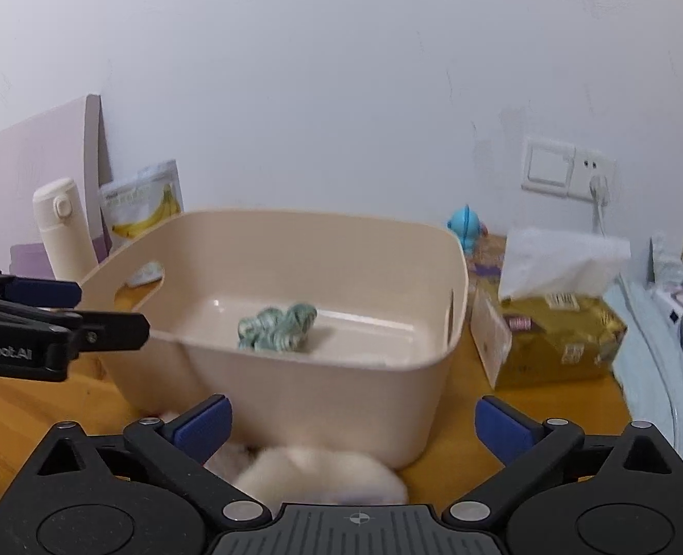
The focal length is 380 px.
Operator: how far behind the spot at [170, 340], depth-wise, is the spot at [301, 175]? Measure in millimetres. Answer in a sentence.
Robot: The additional distance from the camera to the spot at [301, 175], beyond the spot at [170, 340], is 432 mm.
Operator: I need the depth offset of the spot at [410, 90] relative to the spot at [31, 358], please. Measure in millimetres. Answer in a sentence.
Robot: Along the optical axis, the spot at [410, 90] is offset behind the spot at [31, 358] by 426 mm.
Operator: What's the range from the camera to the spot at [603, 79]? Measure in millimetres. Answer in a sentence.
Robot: The spot at [603, 79] appears at a camera distance of 455 mm.
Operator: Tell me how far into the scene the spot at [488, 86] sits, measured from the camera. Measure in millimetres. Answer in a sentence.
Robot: Along the camera's viewing axis, the spot at [488, 86] is 510 mm out.
